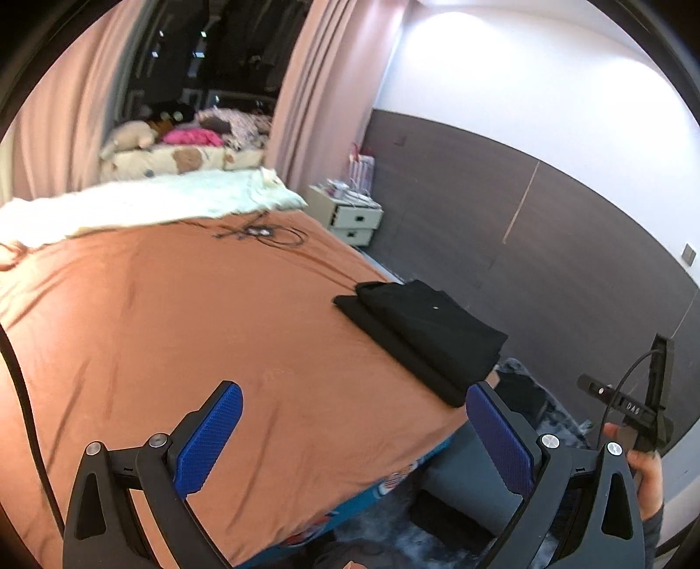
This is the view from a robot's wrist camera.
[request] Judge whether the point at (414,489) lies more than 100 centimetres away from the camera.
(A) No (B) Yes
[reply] A
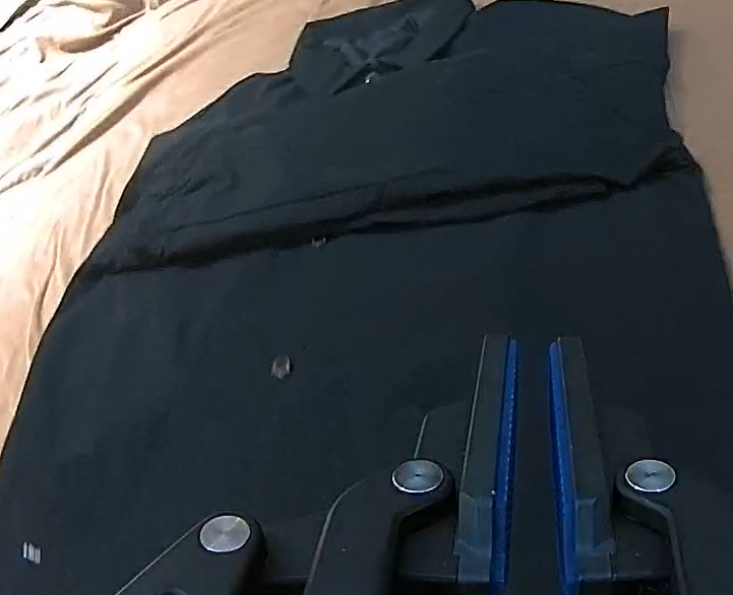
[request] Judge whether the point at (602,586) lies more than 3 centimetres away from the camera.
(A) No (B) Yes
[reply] B
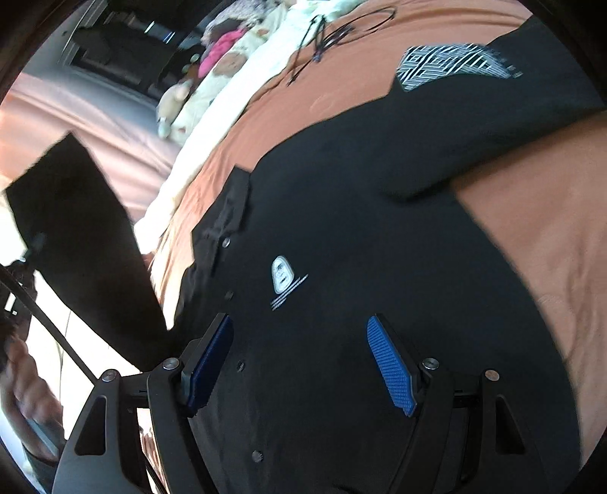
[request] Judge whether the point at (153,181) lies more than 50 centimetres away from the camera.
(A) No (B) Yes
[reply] B
